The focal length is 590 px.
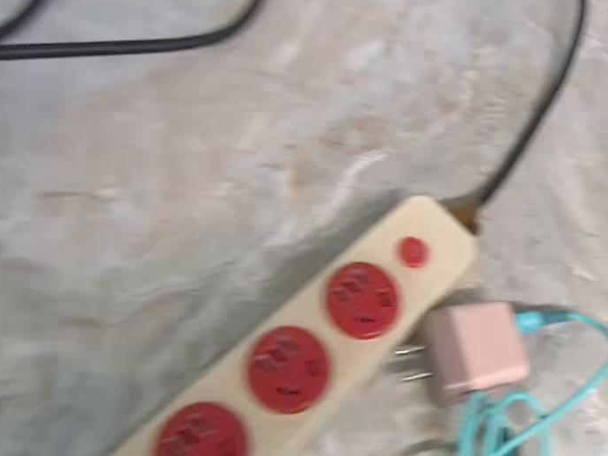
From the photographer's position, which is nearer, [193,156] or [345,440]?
[345,440]

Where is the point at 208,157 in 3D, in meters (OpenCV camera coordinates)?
(-0.047, -0.035, 0.352)

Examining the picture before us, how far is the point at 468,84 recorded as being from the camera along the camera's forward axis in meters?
0.384

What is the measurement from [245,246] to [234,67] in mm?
114

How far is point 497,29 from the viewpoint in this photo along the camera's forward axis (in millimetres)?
410

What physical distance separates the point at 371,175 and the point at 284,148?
51 millimetres

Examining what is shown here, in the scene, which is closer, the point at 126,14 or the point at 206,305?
the point at 206,305

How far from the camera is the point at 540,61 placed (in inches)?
15.65

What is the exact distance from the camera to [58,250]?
0.325 m

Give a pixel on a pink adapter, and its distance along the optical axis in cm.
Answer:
(473,351), 26.9 cm

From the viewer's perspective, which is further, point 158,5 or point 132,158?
point 158,5

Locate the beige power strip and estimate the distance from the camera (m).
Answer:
(201, 452), 0.250 m

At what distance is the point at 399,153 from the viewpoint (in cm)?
35.5

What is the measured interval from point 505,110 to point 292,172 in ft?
0.474

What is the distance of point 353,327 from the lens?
0.273 meters

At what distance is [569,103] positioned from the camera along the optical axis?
0.379 metres

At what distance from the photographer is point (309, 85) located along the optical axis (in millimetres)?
378

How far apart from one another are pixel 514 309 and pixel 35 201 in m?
0.241

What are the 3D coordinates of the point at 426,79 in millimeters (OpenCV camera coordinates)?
(81, -90, 385)
